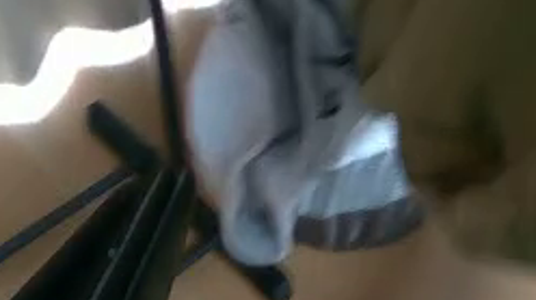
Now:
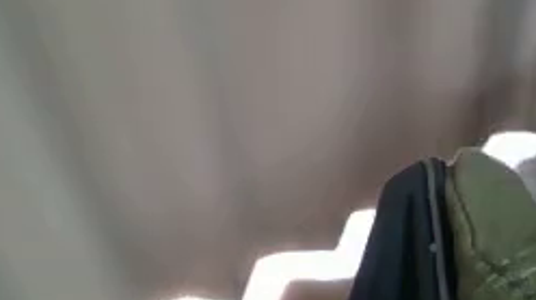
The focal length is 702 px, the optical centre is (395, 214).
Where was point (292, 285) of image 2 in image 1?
out of view
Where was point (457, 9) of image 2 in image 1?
out of view
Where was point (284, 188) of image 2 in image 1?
out of view
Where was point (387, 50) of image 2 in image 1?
out of view
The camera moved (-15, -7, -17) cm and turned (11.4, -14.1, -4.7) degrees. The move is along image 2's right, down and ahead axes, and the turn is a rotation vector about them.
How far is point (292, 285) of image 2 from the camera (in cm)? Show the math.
Match in image 1: out of view, so can't triangulate
Depth: about 122.0 cm
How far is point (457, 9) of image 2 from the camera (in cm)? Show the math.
Match in image 1: out of view, so can't triangulate
Depth: about 105.8 cm
